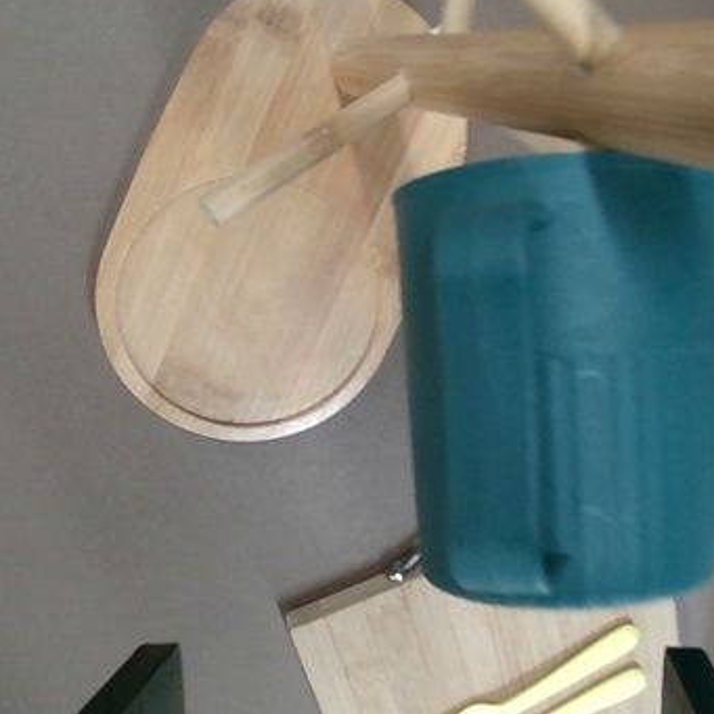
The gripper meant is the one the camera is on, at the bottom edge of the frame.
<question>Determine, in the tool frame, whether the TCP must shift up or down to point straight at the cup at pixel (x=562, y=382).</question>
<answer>Up.</answer>
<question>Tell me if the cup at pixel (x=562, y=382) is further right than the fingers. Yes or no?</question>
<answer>Yes.</answer>
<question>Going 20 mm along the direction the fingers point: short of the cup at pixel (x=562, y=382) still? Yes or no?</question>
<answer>No.</answer>
